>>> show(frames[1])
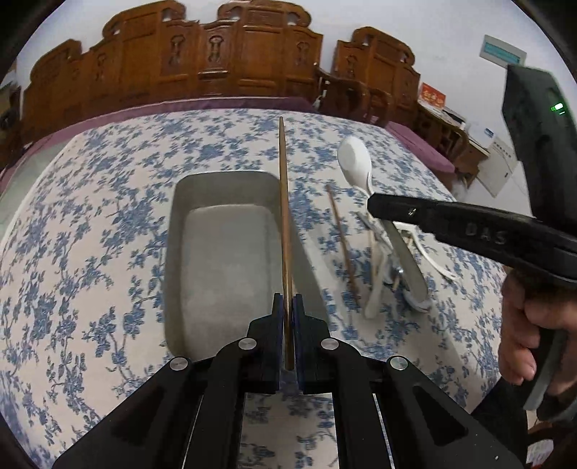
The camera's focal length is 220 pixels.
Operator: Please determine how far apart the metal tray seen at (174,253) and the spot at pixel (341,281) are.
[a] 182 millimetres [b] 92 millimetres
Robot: [a]
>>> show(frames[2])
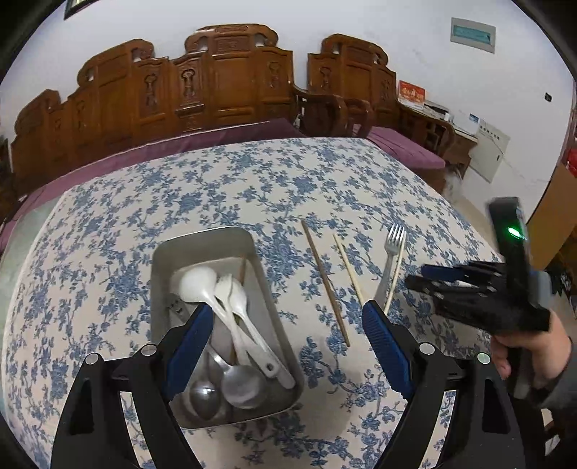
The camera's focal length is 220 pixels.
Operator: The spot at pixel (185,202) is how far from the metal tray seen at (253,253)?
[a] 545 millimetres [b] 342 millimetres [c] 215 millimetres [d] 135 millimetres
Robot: [c]
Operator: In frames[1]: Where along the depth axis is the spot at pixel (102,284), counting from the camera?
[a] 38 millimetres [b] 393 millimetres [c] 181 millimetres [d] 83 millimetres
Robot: [c]
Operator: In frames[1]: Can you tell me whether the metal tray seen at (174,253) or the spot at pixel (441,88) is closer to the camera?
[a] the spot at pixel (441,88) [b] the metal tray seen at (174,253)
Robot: [b]
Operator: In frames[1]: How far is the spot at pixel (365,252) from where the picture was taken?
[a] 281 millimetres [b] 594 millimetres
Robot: [a]
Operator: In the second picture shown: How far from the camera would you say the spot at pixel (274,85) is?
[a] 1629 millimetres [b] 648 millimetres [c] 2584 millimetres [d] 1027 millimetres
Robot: [d]
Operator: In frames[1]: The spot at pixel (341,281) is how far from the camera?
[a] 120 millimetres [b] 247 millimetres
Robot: [b]
